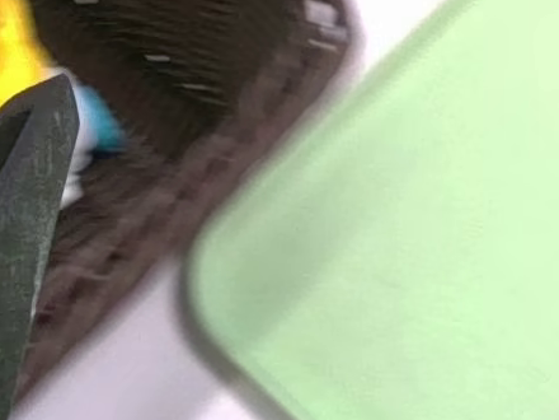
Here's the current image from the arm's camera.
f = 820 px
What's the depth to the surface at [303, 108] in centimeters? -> 21.8 cm
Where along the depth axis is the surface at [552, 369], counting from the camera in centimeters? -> 27.5 cm
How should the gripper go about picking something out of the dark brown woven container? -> Lower the gripper in slowly and close it gently on the item, taking care not to snag the woven sides.
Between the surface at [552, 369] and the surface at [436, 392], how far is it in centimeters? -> 4.0 cm
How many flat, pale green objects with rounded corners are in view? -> There is one flat, pale green object with a rounded corner in view.
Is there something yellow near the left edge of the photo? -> Yes, there is something bright yellow near the left edge, at the top.
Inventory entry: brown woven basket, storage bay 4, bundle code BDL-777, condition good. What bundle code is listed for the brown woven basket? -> The bundle code listed for the basket is BDL-777.
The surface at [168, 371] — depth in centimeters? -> 29.1 cm
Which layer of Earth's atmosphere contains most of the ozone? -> The stratosphere.
